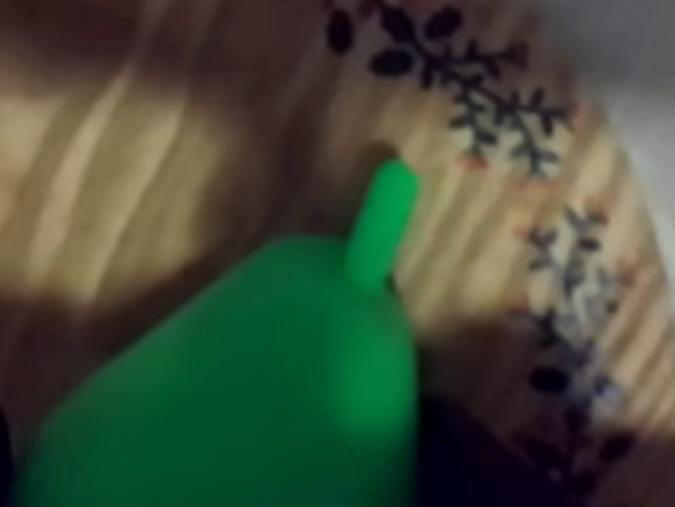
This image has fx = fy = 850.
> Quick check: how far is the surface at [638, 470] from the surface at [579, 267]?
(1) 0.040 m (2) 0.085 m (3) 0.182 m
1
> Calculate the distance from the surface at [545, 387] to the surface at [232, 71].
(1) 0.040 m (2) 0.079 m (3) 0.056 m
2
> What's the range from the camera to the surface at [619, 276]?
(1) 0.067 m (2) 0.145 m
2
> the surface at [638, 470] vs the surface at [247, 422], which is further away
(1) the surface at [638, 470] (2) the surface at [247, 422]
1
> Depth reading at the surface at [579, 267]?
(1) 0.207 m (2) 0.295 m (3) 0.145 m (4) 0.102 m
3
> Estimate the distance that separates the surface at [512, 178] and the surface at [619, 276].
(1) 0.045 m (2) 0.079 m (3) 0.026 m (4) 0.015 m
3
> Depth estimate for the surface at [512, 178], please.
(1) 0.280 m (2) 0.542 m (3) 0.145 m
3
